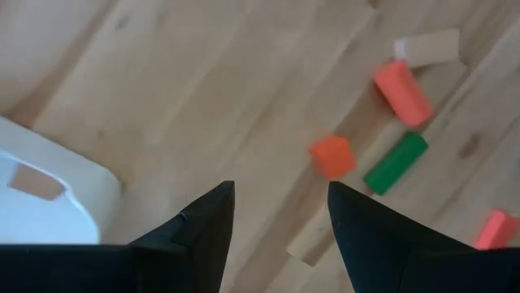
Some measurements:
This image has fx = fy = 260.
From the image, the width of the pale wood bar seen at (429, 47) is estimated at 30 millimeters.
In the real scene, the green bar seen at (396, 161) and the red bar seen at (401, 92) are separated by 73 millimeters, point to point.
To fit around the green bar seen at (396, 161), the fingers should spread 26 millimeters.
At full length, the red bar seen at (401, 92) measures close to 68 millimeters.
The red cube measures 37 millimeters across.
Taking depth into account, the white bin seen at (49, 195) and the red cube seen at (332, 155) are 242 millimeters apart.
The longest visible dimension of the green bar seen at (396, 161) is 77 millimeters.
